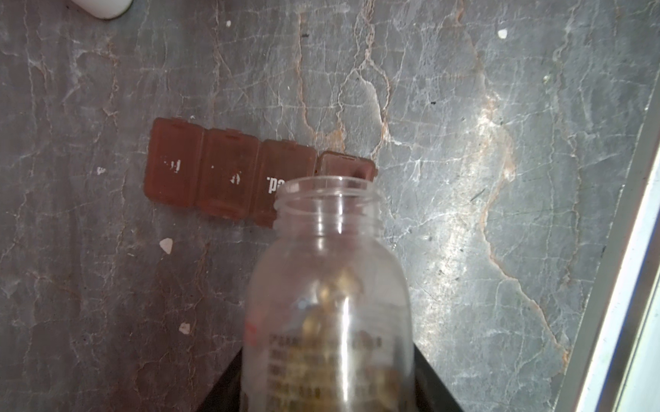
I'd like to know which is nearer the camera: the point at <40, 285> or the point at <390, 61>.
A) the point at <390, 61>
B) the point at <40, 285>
A) the point at <390, 61>
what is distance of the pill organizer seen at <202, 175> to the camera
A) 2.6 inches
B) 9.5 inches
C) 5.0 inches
C) 5.0 inches
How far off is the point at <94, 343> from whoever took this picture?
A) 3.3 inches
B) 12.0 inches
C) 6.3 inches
C) 6.3 inches
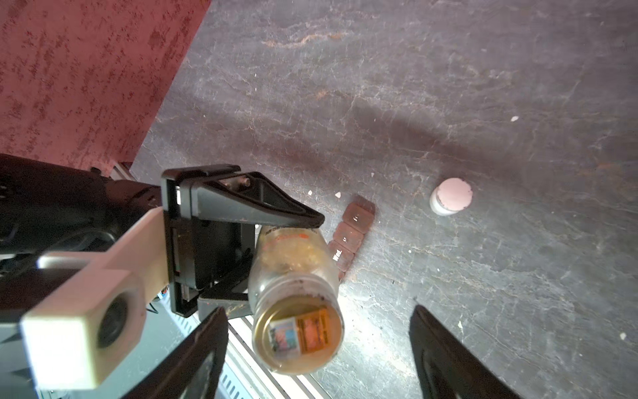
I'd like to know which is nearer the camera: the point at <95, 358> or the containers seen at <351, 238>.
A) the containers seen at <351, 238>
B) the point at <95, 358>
B) the point at <95, 358>
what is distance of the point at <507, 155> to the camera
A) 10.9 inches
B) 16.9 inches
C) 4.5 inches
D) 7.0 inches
A) 10.9 inches
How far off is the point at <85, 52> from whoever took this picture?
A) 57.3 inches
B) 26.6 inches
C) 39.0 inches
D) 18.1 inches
D) 18.1 inches
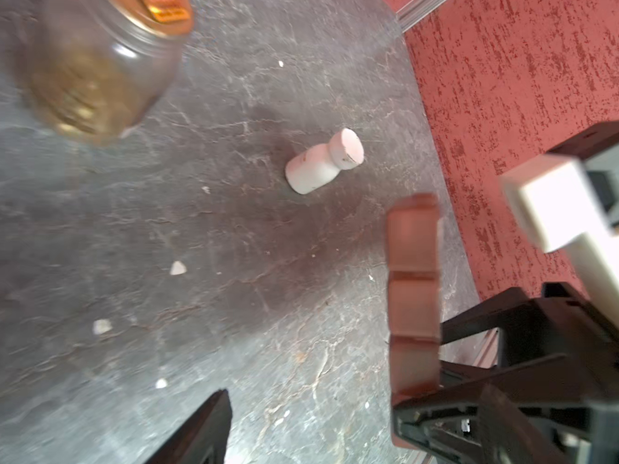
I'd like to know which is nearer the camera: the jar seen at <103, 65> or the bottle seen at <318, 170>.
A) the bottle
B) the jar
B) the jar
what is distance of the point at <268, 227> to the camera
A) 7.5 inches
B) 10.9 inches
B) 10.9 inches
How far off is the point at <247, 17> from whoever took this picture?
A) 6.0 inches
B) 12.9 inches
B) 12.9 inches
